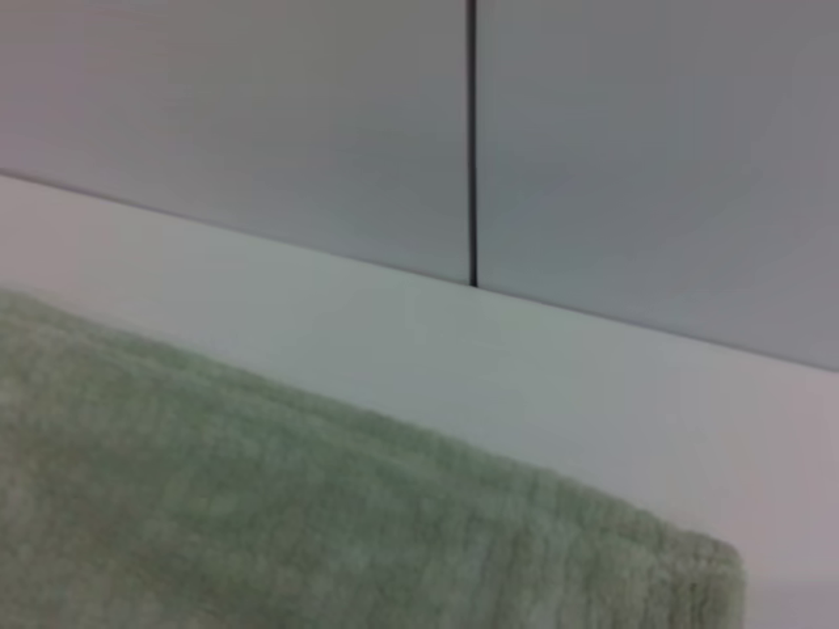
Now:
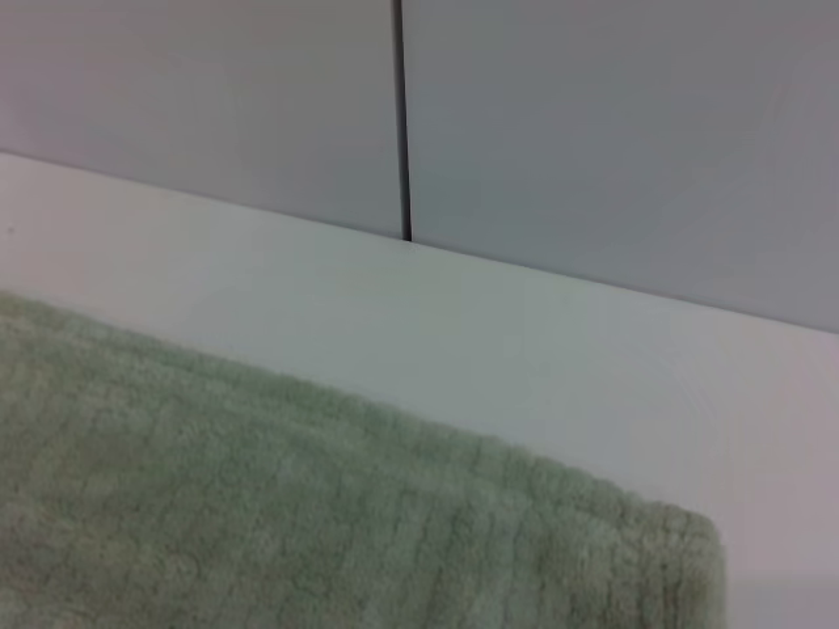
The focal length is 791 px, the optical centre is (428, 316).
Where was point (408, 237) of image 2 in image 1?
[474, 283]
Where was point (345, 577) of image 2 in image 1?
[423, 588]
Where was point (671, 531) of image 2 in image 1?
[701, 557]
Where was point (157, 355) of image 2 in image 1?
[263, 392]
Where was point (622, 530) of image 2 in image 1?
[658, 555]
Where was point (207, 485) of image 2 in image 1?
[308, 507]
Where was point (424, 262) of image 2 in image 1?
[487, 307]
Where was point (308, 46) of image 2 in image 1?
[391, 132]
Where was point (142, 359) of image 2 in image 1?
[251, 396]
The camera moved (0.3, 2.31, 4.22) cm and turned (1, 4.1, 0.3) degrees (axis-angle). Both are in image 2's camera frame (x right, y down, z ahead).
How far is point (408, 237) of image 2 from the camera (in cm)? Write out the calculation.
Same point in image 1: (474, 283)
Lens distortion: small
With the camera's turn undone = (474, 283) rotated by (-1, -4.1, -0.3) degrees = (417, 297)
Parallax in y = 297 - 237 = 60 px
Pixels from centre = 297 - 316 = -19 px
Depth = (focal length * move down - pixels from centre * move ahead) / parallax = (791 * 2.31 - (-19) * 4.22) / 60 = (1827.21 - (-80.18)) / 60 = 1907.39 / 60 = 31.8 cm
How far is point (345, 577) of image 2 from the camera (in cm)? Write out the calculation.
Same point in image 1: (423, 588)
Lens distortion: small
With the camera's turn undone = (423, 588) rotated by (-1, -4.1, -0.3) degrees = (368, 605)
Parallax in y = 605 - 577 = 28 px
Pixels from centre = 605 - 316 = 289 px
Depth = (focal length * move down - pixels from centre * move ahead) / parallax = (791 * 2.31 - 289 * 4.22) / 28 = (1827.21 - 1219.58) / 28 = 607.63 / 28 = 21.7 cm
